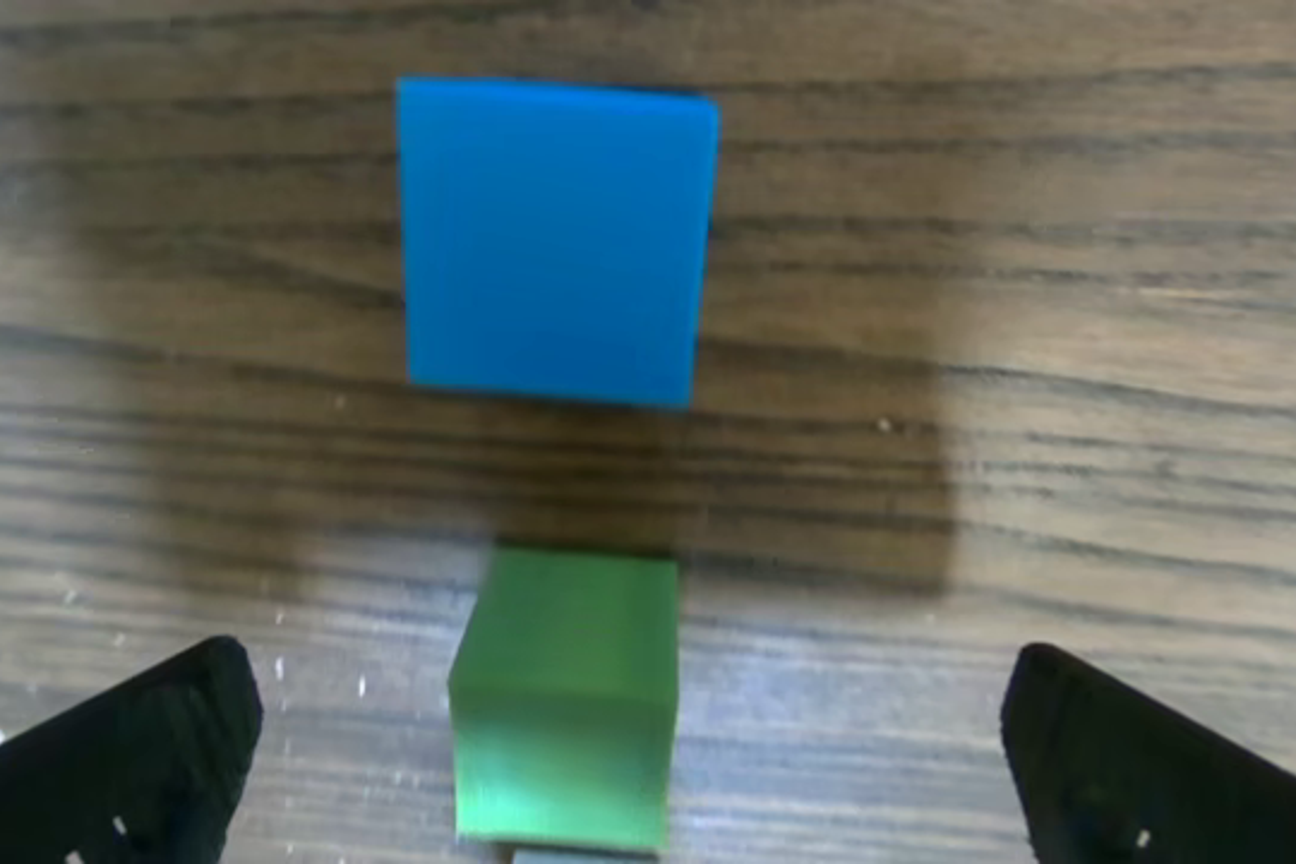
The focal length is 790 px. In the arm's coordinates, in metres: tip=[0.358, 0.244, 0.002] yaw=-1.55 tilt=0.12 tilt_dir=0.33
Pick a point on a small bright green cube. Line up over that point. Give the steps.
Small bright green cube: pixel (567, 704)
Spot straight below the gripper: (629, 681)
Gap right in the picture ≈ -0.007 m
Gap up in the picture ≈ 0.004 m
Picture right, in the arm's axes = (cos(yaw), sin(yaw)) = (cos(-1.55), sin(-1.55)) = (0.021, -1.000)
Picture up, in the arm's axes = (-sin(yaw), cos(yaw)) = (1.000, 0.021)
Move = gap right × picture right + gap up × picture up = -0.007 × (0.021, -1.000) + 0.004 × (1.000, 0.021) = (0.004, 0.007) m
Goal = tip + move = (0.358, 0.244) + (0.004, 0.007) = (0.362, 0.251) m
Distance to move = √(0.004² + 0.007²) = 0.008 m
Lined up already (within 0.02 m)? 0.008 < 0.02, so yes
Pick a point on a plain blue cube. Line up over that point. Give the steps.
Plain blue cube: pixel (560, 241)
Spot straight below the gripper: (629, 681)
Gap right in the picture ≈ -0.006 m
Gap up in the picture ≈ 0.056 m
Picture right, in the arm's axes = (cos(yaw), sin(yaw)) = (cos(-1.55), sin(-1.55)) = (0.021, -1.000)
Picture up, in the arm's axes = (-sin(yaw), cos(yaw)) = (1.000, 0.021)
Move = gap right × picture right + gap up × picture up = -0.006 × (0.021, -1.000) + 0.056 × (1.000, 0.021) = (0.056, 0.007) m
Goal = tip + move = (0.358, 0.244) + (0.056, 0.007) = (0.414, 0.251) m
Distance to move = √(0.056² + 0.007²) = 0.056 m
Lined up already (within 0.02 m)? 0.056 ≥ 0.02, so no
